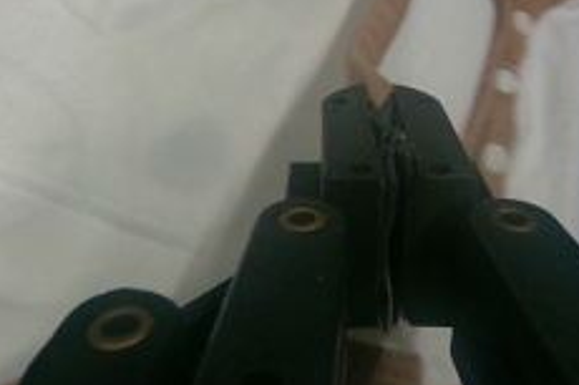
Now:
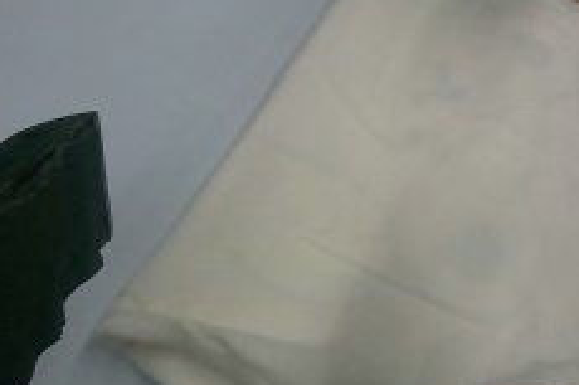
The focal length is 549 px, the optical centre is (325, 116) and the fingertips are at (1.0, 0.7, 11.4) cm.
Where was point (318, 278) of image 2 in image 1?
out of view
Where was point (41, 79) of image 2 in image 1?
out of view
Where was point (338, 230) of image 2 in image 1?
[0, 140]
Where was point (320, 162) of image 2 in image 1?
out of view
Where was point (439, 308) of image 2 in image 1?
[124, 230]
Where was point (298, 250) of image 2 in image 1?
out of view
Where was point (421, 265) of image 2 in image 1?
[108, 177]
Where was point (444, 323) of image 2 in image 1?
[126, 248]
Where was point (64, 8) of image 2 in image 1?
out of view
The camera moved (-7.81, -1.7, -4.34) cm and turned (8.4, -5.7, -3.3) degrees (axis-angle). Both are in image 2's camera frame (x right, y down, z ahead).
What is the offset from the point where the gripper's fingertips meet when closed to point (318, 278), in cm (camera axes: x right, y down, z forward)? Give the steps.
Match in image 1: out of view, so can't triangulate
Depth by eye ~ 18.4 cm
Right of the camera = (x - centre x) * depth / focal length = (318 - 325) * 18.4 / 549 = -0.2 cm
Down from the camera = (y - centre y) * depth / focal length = (278 - 116) * 18.4 / 549 = 5.4 cm
Offset = (right, down, depth) - fingertips = (-0.2, 5.4, 18.4) - (1.0, 0.7, 11.4) = (-1.2, 4.7, 7.0) cm
Is that point where the fingertips would close? no
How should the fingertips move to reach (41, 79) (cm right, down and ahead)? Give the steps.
Match in image 1: out of view, so can't triangulate
Depth by eye ~ 22.6 cm
Right of the camera = (x - centre x) * depth / focal length = (41 - 325) * 22.6 / 549 = -11.7 cm
Down from the camera = (y - centre y) * depth / focal length = (79 - 116) * 22.6 / 549 = -1.5 cm
Offset = (right, down, depth) - fingertips = (-11.7, -1.5, 22.6) - (1.0, 0.7, 11.4) = (-12.7, -2.2, 11.2) cm
Is that point where the fingertips would close? no
